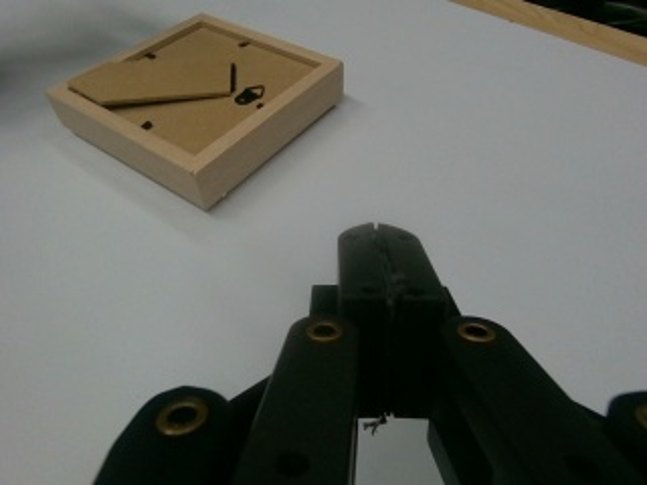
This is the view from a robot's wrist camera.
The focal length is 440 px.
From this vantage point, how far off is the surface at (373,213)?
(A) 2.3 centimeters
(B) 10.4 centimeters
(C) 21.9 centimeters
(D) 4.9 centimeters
C
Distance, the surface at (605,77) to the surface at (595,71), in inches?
0.4 inches
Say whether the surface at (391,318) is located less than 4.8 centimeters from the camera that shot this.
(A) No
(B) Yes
A
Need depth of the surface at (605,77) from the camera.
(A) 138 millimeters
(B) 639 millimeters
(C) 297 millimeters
C
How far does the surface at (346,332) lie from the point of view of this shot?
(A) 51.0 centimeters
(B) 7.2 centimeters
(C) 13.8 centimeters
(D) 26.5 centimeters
B
